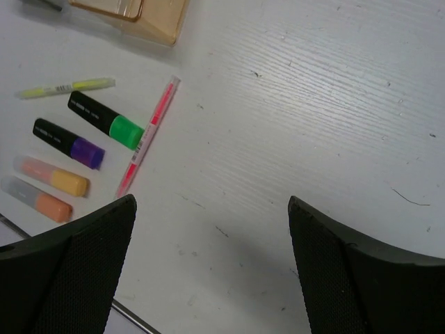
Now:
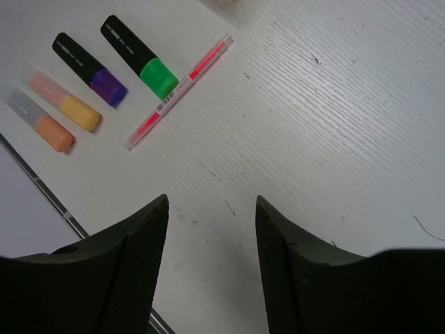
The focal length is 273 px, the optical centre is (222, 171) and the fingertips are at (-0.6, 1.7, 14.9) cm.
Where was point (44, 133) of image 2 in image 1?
[44, 210]
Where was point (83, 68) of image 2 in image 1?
[62, 143]
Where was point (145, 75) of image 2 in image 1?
[113, 133]
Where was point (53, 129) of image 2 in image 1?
[50, 204]
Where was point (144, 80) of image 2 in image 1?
[114, 137]
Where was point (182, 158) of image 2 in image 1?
[167, 198]
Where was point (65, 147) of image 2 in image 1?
[64, 217]
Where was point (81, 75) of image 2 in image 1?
[62, 149]
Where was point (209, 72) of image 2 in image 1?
[167, 114]
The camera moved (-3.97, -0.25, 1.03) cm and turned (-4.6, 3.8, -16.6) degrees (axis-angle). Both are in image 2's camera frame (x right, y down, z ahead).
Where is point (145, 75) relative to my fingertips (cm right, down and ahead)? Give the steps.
Same point in image 1: (113, 133)
Lens distortion: small
Corrected for the turn = (113, 133) rotated by (4.6, -3.8, 16.6) degrees = (109, 75)
Parallax in x = 109 - 145 = -36 px
Pixels from centre = 109 - 222 = -113 px
Depth = (focal length × move right - pixels from centre × move ahead) / parallax = (273 × (-3.97) - (-113) × 1.03) / (-36) = (-1083.81 - (-116.39)) / (-36) = -967.42 / (-36) = 26.9 cm
Right of the camera = (x - centre x) × depth / focal length = (145 - 222) × 26.9 / 273 = -7.6 cm
Down from the camera = (y - centre y) × depth / focal length = (75 - 171) × 26.9 / 273 = -9.5 cm
Offset = (right, down, depth) - fingertips = (-7.6, -9.5, 26.9) - (-0.6, 1.7, 14.9) = (-7.0, -11.2, 12.0) cm
Between the fingers? no
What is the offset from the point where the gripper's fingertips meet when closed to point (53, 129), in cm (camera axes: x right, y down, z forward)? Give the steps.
Same point in image 1: (50, 204)
Lens distortion: small
Corrected for the turn = (50, 204) rotated by (4.6, -3.8, 16.6) degrees = (24, 128)
Parallax in x = 24 - 53 = -29 px
Pixels from centre = 24 - 222 = -198 px
Depth = (focal length × move right - pixels from centre × move ahead) / parallax = (273 × (-3.97) - (-198) × 1.03) / (-29) = (-1083.81 - (-203.94)) / (-29) = -879.87 / (-29) = 30.3 cm
Right of the camera ≈ -19.1 cm
Down from the camera ≈ -4.7 cm
Offset = (right, down, depth) - fingertips = (-19.1, -4.7, 30.3) - (-0.6, 1.7, 14.9) = (-18.5, -6.4, 15.4) cm
Between the fingers? no
